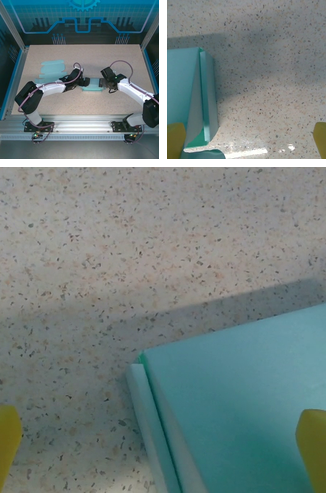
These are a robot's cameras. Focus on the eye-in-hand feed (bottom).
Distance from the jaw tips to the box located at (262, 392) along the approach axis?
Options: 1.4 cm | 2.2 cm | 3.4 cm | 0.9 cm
3.4 cm
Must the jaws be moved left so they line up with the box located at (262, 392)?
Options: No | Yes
No
